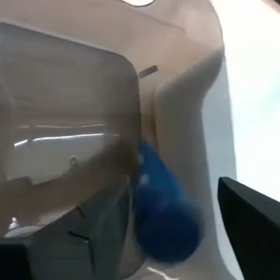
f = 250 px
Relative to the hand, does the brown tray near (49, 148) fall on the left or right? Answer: left
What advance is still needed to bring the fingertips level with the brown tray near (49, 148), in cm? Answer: 5.6 cm
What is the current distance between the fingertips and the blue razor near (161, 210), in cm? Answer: 1.3 cm
